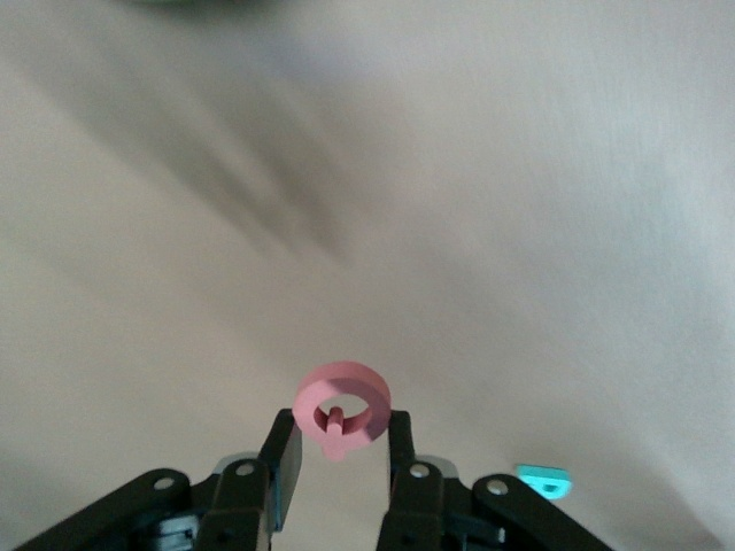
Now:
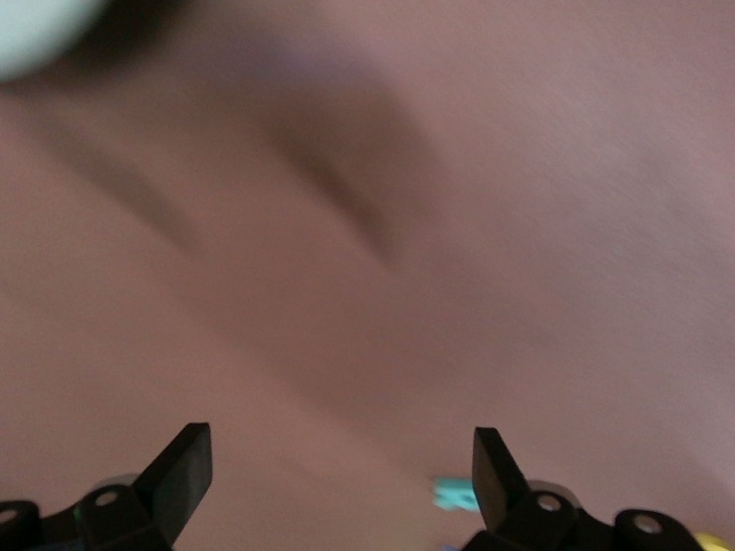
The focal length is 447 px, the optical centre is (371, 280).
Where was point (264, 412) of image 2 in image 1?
hidden
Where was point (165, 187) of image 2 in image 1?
[317, 127]
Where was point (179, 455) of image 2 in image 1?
on the gripper
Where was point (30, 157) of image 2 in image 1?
[180, 85]
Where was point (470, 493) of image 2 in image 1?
[556, 484]
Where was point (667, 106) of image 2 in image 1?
out of view
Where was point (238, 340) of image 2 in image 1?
[350, 301]
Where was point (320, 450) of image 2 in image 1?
hidden
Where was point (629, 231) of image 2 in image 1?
out of view
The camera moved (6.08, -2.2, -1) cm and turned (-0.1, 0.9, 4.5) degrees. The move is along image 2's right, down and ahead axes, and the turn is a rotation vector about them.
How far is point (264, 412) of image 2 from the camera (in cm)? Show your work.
In image 1: hidden, so can't triangulate
Depth by eye ≈ 28.7 cm
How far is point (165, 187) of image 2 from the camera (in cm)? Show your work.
In image 1: (317, 127)
Lens distortion: small
Corrected for the turn = (317, 127) rotated by (0.1, -0.9, -4.5) degrees = (298, 131)
Disparity in x = 298 - 165 = 133 px
Pixels from centre = 298 - 371 = -73 px
Depth = (focal length * move right - pixels from centre * move ahead) / disparity = (447 * 6.08 - (-73) * (-1)) / 133 = (2717.76 - 73) / 133 = 2644.76 / 133 = 19.9 cm
